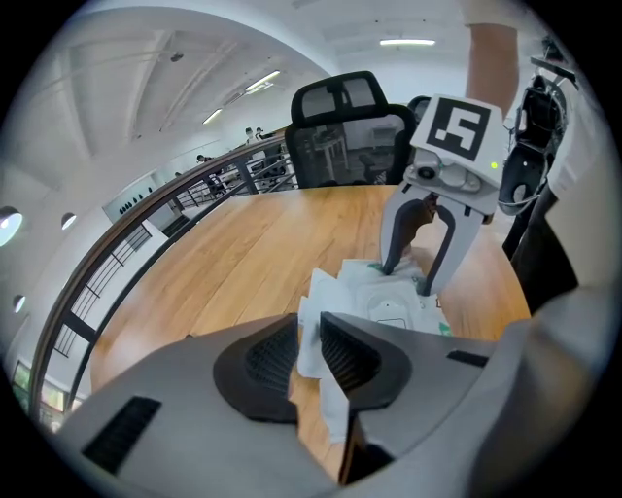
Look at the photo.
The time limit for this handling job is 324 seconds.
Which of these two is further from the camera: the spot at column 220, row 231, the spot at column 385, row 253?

The spot at column 220, row 231

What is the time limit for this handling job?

The time limit is 324 seconds.

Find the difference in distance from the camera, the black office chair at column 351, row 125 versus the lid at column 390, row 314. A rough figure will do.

31 centimetres

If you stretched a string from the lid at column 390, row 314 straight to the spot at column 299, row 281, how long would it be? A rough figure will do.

14 centimetres

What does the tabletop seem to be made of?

The tabletop seems to be made of wood.

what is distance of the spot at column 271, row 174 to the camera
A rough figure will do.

265 centimetres

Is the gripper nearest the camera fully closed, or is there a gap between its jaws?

It is slightly open, with a gap between its jaws where white material can be seen.

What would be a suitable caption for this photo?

Two grippers work on a soft white item at a table beside a railing.

